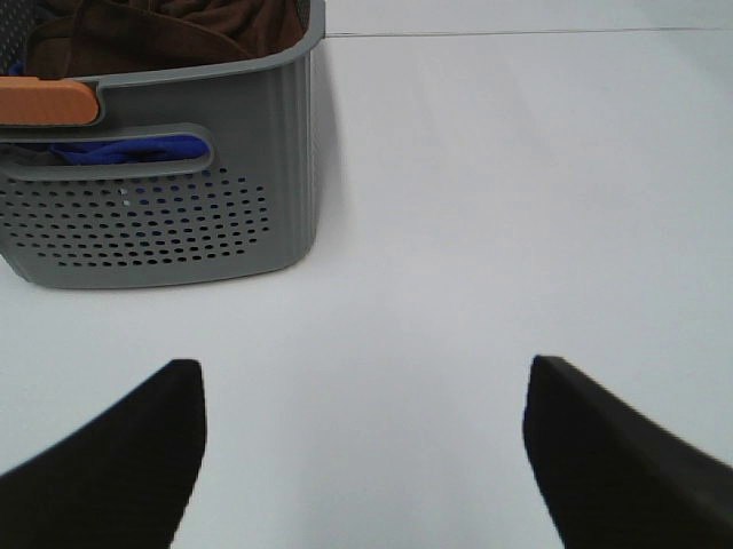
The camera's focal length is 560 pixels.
Are my fingertips within 20 in of the orange grip? Yes
